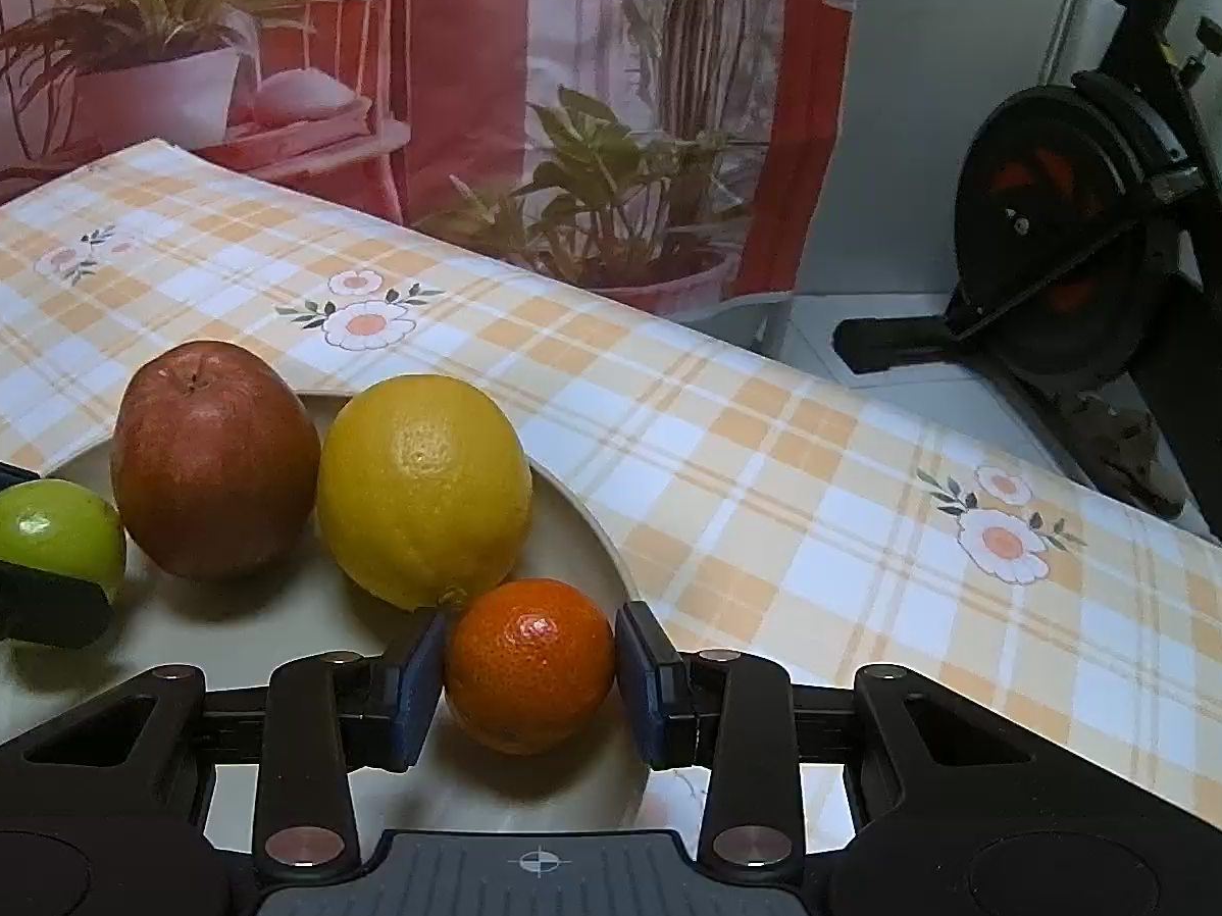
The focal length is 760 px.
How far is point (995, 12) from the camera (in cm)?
97.2
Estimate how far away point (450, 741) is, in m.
0.173
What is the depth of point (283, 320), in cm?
32.2
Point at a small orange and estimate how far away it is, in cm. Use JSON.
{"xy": [530, 663], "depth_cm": 13.0}
